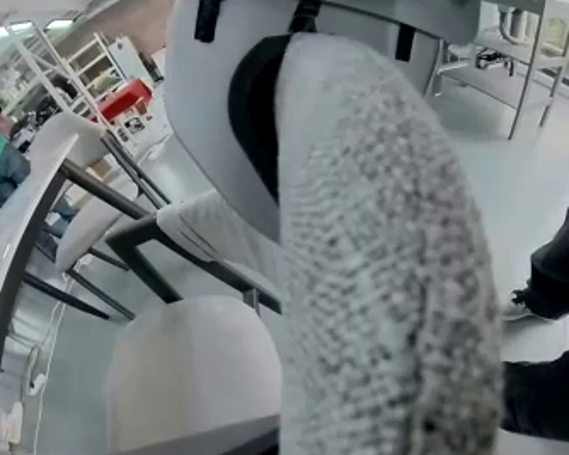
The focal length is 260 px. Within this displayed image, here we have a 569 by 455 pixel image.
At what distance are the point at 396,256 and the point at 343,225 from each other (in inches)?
0.70

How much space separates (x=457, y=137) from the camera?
119.3cm

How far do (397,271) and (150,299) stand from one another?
1.35 metres

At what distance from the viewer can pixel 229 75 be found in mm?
84

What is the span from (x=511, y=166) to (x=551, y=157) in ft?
0.98

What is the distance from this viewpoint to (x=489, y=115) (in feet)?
4.10

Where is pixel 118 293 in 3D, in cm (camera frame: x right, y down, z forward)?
(-91.0, 31.6, 129.7)

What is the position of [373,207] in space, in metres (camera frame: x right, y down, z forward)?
(0.025, -0.006, 0.070)

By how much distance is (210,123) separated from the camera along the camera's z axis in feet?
0.30

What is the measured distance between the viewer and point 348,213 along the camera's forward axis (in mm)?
74

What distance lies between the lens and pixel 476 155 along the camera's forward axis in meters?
1.07

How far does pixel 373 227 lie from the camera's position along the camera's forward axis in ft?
0.23

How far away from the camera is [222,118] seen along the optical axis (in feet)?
0.30

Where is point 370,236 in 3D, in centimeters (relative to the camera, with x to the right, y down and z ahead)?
(2.4, 0.2, 6.9)

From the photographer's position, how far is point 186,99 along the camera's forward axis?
0.09m

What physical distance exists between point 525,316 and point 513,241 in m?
0.30
